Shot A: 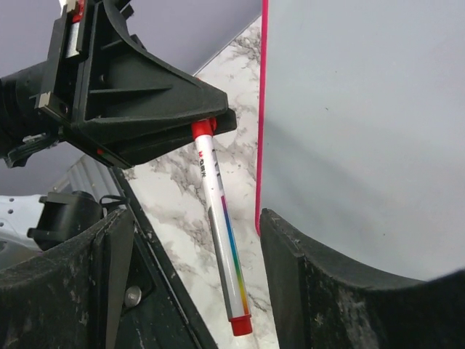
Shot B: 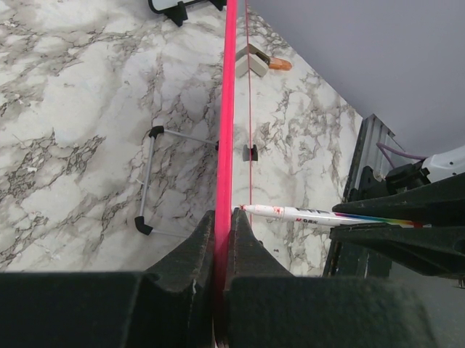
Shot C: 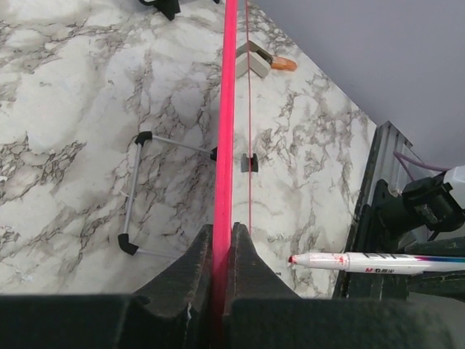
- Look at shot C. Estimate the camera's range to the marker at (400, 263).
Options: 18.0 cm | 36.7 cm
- 18.0 cm
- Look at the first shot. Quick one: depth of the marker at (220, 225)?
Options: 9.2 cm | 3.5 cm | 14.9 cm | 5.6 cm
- 14.9 cm
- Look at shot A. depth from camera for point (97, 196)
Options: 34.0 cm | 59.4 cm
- 59.4 cm
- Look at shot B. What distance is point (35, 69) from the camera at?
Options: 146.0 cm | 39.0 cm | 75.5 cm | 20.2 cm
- 39.0 cm
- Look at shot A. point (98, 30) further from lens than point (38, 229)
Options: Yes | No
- No
